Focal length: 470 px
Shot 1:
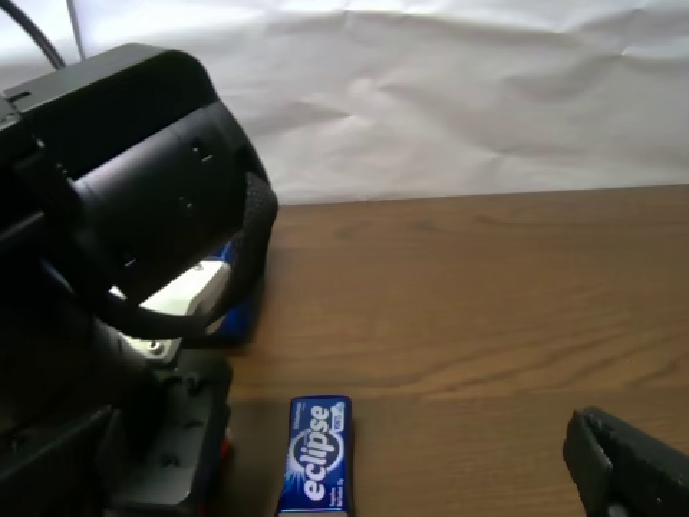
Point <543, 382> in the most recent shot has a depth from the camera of 0.330 m.
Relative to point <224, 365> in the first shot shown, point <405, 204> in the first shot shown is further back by 0.405 m.
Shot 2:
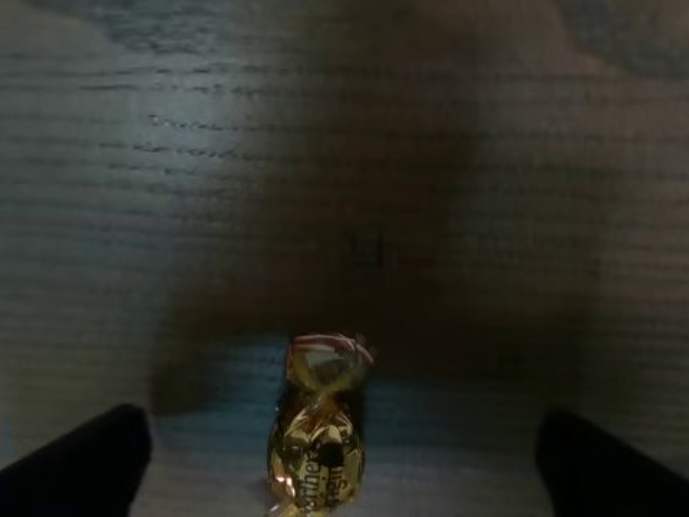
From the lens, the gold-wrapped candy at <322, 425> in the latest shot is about 0.092 m away.
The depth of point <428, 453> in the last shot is 0.107 m.
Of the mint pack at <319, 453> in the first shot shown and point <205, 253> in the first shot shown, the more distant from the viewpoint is the mint pack at <319, 453> in the first shot shown.
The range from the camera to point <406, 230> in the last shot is 0.093 m.
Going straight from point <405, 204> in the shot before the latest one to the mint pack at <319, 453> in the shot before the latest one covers 0.405 m.
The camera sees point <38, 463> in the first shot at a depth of 0.070 m.
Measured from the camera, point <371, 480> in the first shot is 0.272 m away.
